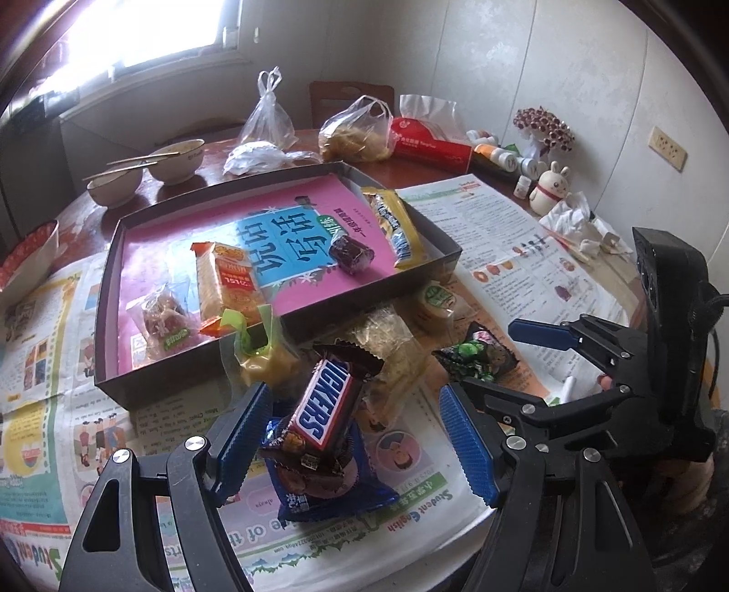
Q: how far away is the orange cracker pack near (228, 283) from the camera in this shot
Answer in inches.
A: Close to 6.9 in.
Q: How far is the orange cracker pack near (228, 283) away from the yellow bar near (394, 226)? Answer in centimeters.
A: Somewhere around 15.3 cm.
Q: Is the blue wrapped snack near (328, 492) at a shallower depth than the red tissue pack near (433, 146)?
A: Yes
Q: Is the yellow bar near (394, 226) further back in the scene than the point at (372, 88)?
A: No
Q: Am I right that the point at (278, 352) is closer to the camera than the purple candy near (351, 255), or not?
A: Yes
